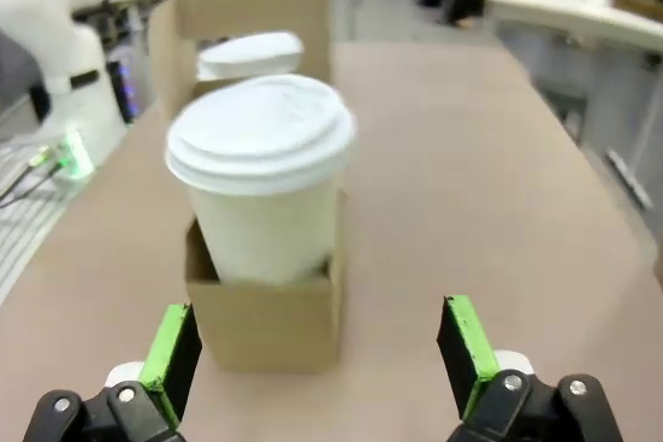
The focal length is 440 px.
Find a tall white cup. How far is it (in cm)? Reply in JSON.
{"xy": [258, 149], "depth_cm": 17.6}
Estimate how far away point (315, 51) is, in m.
0.234
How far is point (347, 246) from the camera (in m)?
0.371
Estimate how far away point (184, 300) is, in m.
0.335
